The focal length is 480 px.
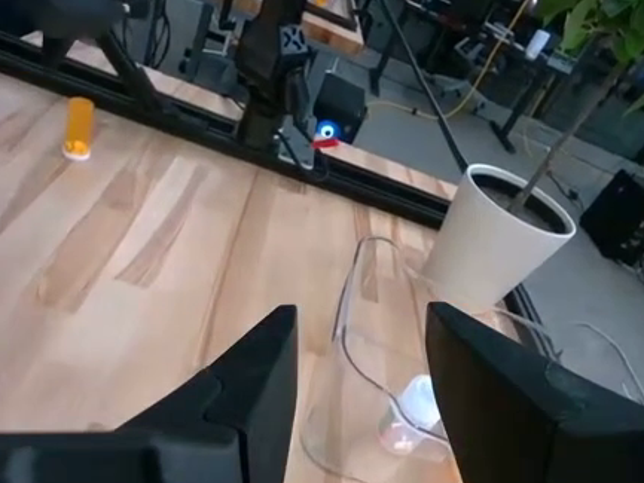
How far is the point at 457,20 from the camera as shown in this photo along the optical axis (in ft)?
12.728

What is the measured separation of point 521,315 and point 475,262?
12.2 centimetres

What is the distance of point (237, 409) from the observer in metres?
0.062

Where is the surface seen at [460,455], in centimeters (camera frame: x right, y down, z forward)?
(2.5, 3.9, 8.8)

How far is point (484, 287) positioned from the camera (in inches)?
21.35

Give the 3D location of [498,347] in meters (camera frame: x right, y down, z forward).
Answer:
(0.030, 0.018, 0.082)

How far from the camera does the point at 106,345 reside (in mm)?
358

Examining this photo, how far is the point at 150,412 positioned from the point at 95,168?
1.702ft

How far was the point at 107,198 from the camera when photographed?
1.607 ft

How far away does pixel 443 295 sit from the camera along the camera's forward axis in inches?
22.29

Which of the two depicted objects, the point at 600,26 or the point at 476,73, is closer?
the point at 600,26

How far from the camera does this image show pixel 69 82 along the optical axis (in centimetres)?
61.7

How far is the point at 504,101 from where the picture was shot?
4.553m

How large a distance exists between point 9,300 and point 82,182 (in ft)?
0.577

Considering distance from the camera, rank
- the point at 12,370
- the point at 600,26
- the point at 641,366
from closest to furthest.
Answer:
1. the point at 12,370
2. the point at 600,26
3. the point at 641,366

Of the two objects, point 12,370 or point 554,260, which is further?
point 554,260

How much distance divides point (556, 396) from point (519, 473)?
13 mm

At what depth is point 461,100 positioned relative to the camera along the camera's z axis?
4.439 metres

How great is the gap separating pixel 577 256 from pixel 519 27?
77.04 inches

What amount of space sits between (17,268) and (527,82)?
479.5cm

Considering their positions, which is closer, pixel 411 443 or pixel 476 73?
pixel 411 443

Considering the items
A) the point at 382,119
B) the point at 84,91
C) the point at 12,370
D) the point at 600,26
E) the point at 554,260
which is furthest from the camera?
the point at 382,119

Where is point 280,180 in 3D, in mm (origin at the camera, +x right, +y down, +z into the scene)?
(-56, -81, 652)
